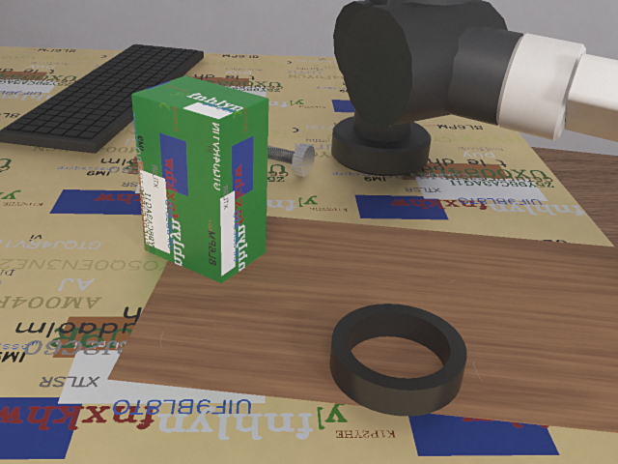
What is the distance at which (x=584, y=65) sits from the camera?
477mm

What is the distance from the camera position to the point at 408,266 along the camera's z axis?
2.131 feet

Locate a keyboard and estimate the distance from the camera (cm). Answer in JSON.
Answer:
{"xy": [99, 101], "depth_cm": 95.1}

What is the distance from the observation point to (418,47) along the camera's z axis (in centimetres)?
50.3

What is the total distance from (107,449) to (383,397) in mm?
186

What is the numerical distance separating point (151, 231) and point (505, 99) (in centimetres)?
33.1

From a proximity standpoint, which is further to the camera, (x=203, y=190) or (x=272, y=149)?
(x=272, y=149)

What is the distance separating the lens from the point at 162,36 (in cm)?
303.6

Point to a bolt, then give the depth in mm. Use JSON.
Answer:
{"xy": [297, 158], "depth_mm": 787}

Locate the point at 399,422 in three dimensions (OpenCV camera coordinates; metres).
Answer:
(0.062, 0.132, 0.475)

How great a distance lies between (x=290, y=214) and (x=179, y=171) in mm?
176

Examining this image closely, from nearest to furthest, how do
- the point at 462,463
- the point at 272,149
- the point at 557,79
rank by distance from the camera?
1. the point at 462,463
2. the point at 557,79
3. the point at 272,149

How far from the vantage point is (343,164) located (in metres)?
0.837

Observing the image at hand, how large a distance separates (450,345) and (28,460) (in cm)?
29.8

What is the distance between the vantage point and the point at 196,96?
57.6cm

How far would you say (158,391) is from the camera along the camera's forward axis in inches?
19.28

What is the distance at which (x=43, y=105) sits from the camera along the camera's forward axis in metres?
0.924

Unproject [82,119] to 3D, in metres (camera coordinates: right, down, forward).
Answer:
(-0.294, -0.146, 0.893)

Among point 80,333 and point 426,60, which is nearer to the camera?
point 426,60
